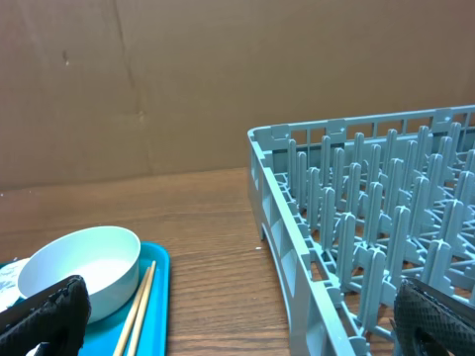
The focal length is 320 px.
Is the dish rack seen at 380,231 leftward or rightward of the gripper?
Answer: right
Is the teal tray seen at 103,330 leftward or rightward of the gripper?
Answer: left
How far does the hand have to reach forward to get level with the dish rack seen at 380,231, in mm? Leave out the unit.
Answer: 258
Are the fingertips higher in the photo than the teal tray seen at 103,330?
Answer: yes
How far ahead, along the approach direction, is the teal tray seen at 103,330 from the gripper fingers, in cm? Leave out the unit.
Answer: 14.5
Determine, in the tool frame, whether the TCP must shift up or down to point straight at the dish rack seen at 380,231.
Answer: down
